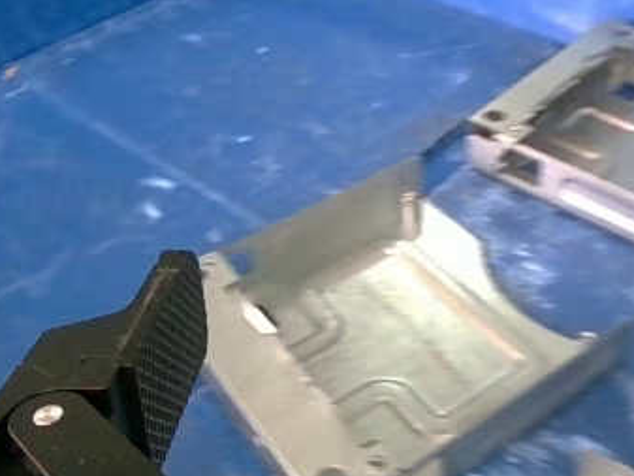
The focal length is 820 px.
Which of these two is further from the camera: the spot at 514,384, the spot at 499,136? The spot at 499,136.
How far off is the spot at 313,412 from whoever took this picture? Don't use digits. Twenty-three centimetres.
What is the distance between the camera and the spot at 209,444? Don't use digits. Twenty-five centimetres.
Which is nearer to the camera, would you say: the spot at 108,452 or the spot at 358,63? The spot at 108,452.
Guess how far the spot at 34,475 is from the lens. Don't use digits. Eleven centimetres.
